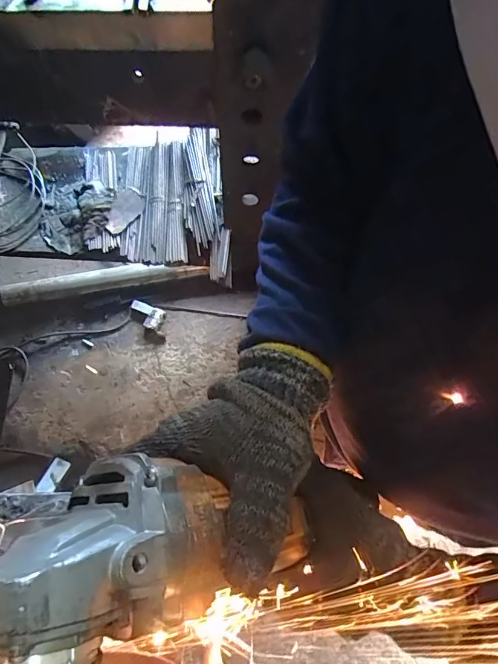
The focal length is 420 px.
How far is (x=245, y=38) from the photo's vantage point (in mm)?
482

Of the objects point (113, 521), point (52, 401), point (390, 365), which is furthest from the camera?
point (52, 401)

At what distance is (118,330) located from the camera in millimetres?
1341

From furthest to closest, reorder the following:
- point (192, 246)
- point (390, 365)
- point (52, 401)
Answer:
point (52, 401), point (192, 246), point (390, 365)

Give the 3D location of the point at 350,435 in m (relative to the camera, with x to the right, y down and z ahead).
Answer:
(0.087, 0.091, 0.376)

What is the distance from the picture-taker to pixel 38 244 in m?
0.989

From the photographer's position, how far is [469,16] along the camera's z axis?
161 millimetres

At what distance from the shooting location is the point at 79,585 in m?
0.146

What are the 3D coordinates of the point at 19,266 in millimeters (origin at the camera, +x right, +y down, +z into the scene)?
(-790, -223, 1363)

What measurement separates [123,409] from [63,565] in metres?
1.177

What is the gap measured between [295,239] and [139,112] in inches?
16.75

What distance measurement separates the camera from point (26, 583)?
0.444 ft

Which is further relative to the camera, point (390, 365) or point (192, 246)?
point (192, 246)

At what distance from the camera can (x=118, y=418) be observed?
1254 mm

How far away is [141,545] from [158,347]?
1.197m

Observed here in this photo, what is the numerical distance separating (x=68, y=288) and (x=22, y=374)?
1.017ft

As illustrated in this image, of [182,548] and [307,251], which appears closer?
[182,548]

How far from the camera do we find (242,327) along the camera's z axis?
136.9 centimetres

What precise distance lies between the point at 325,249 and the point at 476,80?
0.149 meters

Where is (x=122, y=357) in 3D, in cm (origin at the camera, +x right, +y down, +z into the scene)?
(-41.1, 8.5, 131.1)

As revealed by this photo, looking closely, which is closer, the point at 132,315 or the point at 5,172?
the point at 5,172

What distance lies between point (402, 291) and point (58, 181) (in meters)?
1.046

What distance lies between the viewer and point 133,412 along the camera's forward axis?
1264 millimetres
